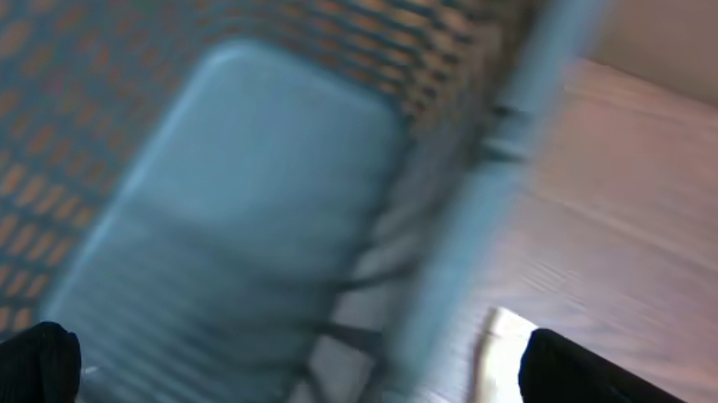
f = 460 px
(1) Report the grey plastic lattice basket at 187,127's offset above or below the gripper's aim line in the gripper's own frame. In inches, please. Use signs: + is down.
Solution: 2.9
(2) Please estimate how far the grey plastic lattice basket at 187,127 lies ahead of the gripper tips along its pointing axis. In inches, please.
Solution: 14.1
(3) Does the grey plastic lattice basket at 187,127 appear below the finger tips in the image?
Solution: no
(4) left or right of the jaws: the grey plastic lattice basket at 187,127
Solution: left
